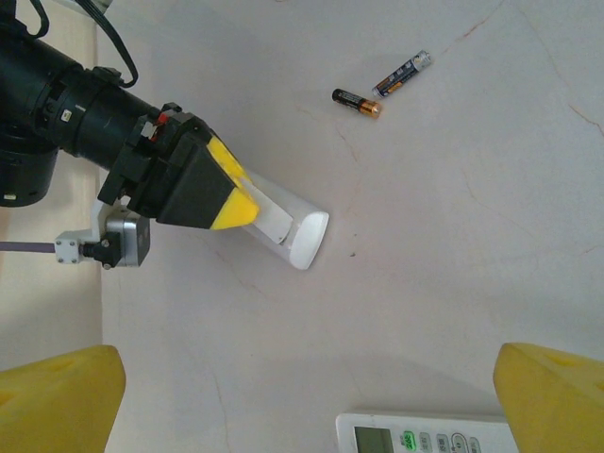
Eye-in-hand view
If the camera had to face the faint brown crack @ x=571, y=106 squarely, which way would it rotate, right or left?
A: left
B: right
B

If the photo were cut vertically halfway between the faint brown crack @ x=571, y=106 and the long white remote @ x=363, y=431, would the long white remote @ x=363, y=431 be on the right or left piece?
A: left
B: right
A

Turn the image upside down: which of the long white remote @ x=363, y=431 or the battery @ x=393, y=82 would now appear lower?
A: the long white remote
B: the battery
B

If this photo were flipped top-to-bottom, on which side of centre would the battery @ x=393, y=82 be: left or right?
A: right
B: left
A

Reading the picture upward from its lower edge, which comes last, the long white remote @ x=363, y=431 or the faint brown crack @ x=571, y=106?
A: the faint brown crack
B: the long white remote
A

